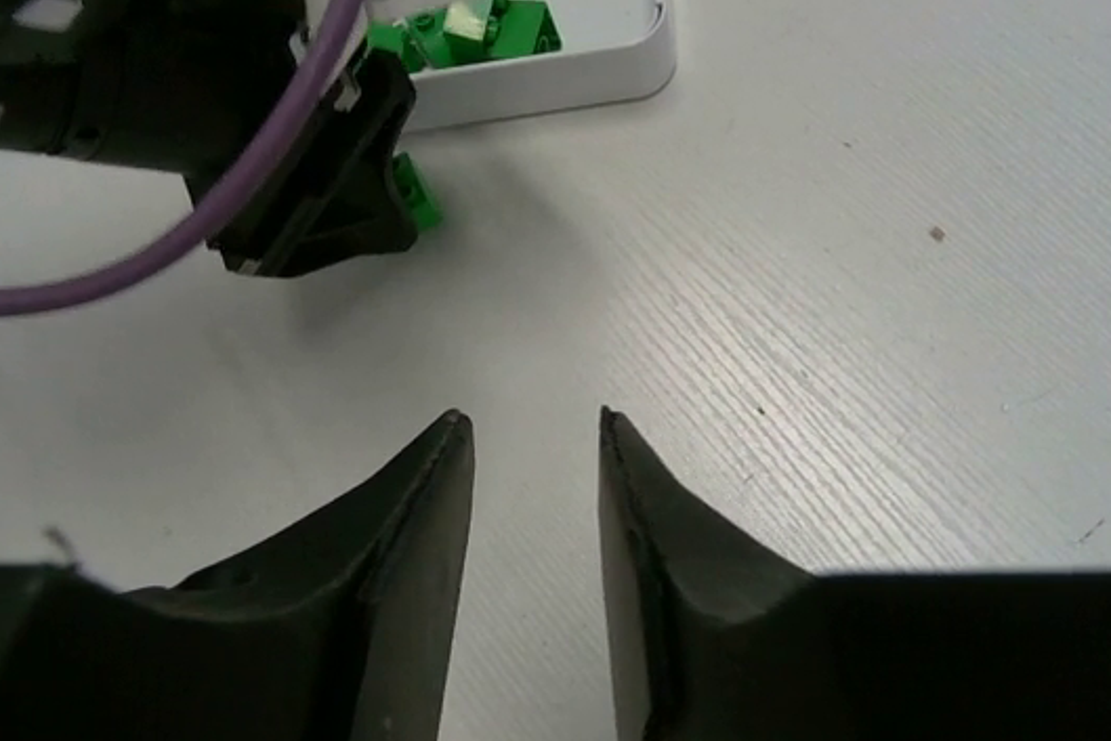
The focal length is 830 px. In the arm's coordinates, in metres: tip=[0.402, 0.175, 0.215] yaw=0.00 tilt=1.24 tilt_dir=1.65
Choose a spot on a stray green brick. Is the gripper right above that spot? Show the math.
Stray green brick: at (423, 196)
Going straight down, the gripper lands at: (652, 542)
Gap right in the picture ≈ -0.099 m
Gap up in the picture ≈ 0.154 m
Picture right, in the arm's axes = (cos(yaw), sin(yaw)) = (cos(0.00), sin(0.00)) = (1.000, 0.000)
Picture up, in the arm's axes = (-sin(yaw), cos(yaw)) = (0.000, 1.000)
Move = gap right * picture right + gap up * picture up = -0.099 * (1.000, 0.000) + 0.154 * (0.000, 1.000) = (-0.099, 0.154) m
Target = tip + move = (0.402, 0.175) + (-0.099, 0.154) = (0.303, 0.329) m
Length of the move = sqrt((-0.099)^2 + 0.154^2) = 0.183 m
Lined up (within 0.02 m)? 0.183 >= 0.02, so no
